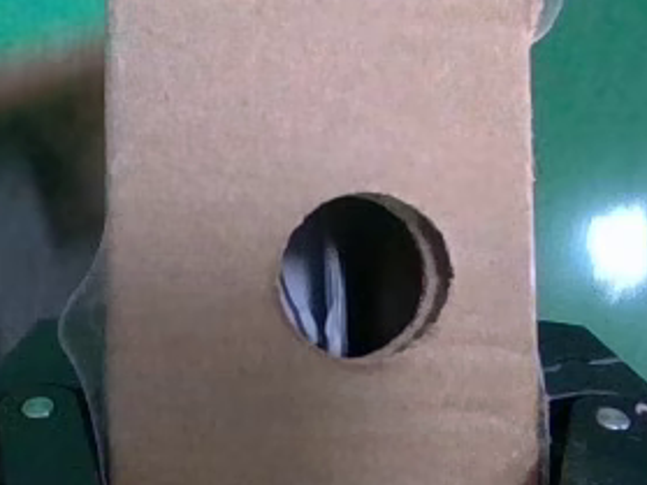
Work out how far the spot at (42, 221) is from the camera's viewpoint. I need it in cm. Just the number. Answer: 50.6
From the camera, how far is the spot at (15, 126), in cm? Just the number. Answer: 49.8
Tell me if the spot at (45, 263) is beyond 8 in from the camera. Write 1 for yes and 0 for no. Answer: 1
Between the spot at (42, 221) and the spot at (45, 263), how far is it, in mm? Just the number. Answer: 21
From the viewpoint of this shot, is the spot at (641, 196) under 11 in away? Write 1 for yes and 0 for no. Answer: 0
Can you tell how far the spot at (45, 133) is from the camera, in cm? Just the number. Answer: 51.4
